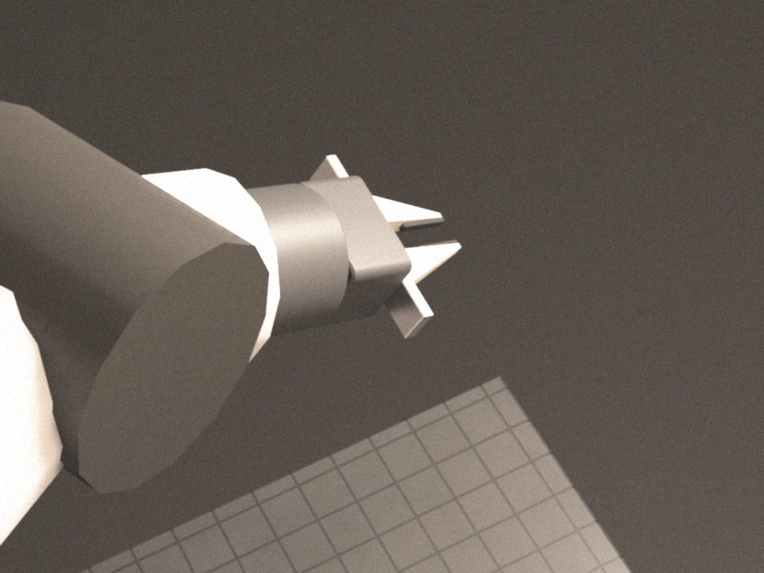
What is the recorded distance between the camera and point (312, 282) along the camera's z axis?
2.215 feet

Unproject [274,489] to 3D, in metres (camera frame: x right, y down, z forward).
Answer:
(-0.064, 0.120, 1.019)

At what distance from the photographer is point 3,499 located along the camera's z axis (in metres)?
0.56

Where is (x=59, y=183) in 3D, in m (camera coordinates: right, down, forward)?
(-0.111, -0.036, 0.597)

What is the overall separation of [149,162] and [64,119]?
13.1 cm

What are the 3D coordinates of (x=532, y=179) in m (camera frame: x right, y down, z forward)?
(0.179, -0.127, 2.055)

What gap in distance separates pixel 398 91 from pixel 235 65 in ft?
0.69

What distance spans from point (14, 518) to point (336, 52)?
1.65 m

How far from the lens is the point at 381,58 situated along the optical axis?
2.17 metres

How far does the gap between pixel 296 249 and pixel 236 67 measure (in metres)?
1.53

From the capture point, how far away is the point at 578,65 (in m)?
2.16

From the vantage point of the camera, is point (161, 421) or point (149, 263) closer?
point (149, 263)

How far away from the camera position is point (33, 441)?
22.43 inches

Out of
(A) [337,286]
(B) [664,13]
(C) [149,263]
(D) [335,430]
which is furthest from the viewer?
(B) [664,13]

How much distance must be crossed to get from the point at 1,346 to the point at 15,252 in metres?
0.03

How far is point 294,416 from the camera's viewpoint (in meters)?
1.87

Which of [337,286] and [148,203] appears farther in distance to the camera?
[337,286]

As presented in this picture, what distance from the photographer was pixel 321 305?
2.247 feet

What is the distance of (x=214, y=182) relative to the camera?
2.145ft

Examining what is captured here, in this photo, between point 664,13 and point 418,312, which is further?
point 664,13

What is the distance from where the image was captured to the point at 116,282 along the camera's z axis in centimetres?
57.1

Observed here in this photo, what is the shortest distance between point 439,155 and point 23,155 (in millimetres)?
1491

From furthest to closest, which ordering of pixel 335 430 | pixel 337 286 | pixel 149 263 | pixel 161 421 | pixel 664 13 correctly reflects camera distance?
1. pixel 664 13
2. pixel 335 430
3. pixel 337 286
4. pixel 161 421
5. pixel 149 263
